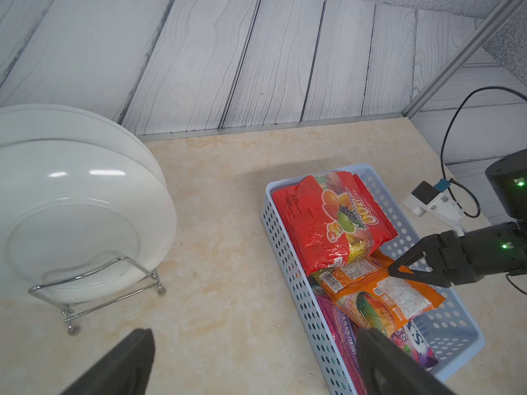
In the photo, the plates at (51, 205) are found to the left of the gripper.
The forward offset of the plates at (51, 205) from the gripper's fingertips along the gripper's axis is eleven centimetres.
